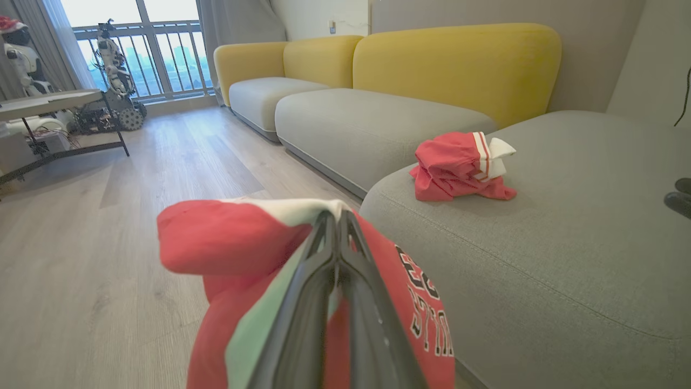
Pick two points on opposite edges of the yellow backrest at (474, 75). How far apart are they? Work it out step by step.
Real span ≈ 117.3 cm
Opposite edges: (353, 75), (556, 75)
Span in the image = 556 - 353 = 203 px
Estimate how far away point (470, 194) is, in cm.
47.8
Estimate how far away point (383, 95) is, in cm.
139.6
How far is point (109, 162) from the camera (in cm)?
176.4
